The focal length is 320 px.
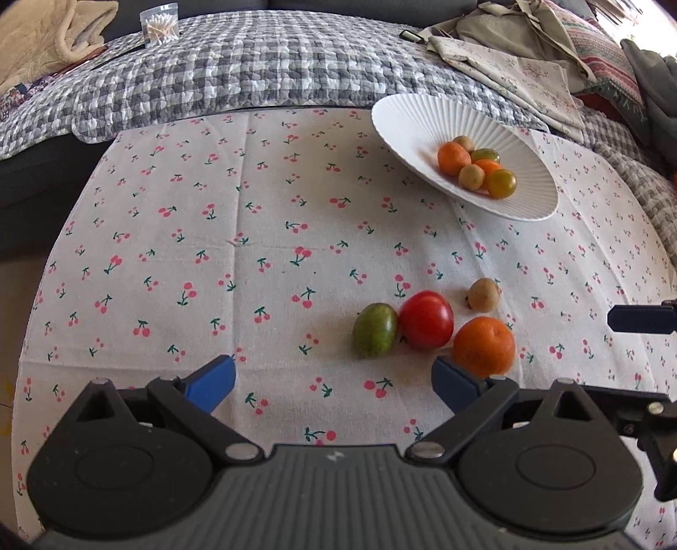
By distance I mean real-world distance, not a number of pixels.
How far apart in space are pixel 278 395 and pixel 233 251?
11.5cm

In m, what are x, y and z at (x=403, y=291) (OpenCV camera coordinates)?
(0.051, 0.006, 0.230)

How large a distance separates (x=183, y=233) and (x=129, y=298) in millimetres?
70

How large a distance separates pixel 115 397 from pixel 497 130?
439 millimetres

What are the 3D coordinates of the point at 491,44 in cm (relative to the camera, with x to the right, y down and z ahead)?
(36.8, -56.1, 50.8)

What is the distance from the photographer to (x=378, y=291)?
8.97 inches

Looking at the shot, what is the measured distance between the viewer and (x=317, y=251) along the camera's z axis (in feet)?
0.79

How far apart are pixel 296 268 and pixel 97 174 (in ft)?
0.90

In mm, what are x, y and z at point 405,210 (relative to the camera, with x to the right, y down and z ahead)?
(63, -65, 270)

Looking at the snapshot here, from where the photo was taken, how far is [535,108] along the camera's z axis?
401mm

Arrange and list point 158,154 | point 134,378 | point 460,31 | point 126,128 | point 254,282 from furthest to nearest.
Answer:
1. point 460,31
2. point 126,128
3. point 158,154
4. point 254,282
5. point 134,378

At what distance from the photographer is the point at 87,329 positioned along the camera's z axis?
182 mm

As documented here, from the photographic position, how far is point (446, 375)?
4.75 inches

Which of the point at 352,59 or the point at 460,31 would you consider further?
the point at 460,31

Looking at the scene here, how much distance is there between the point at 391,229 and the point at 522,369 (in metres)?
0.15

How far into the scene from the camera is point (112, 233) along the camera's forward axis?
0.750 feet

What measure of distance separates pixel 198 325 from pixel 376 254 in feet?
0.47

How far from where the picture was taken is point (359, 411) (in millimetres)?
180

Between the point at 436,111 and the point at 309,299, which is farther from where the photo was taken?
the point at 436,111

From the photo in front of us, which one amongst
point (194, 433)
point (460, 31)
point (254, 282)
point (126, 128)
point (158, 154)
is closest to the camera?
point (194, 433)

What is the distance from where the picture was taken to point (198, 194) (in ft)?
0.86

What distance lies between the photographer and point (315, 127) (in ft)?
1.10
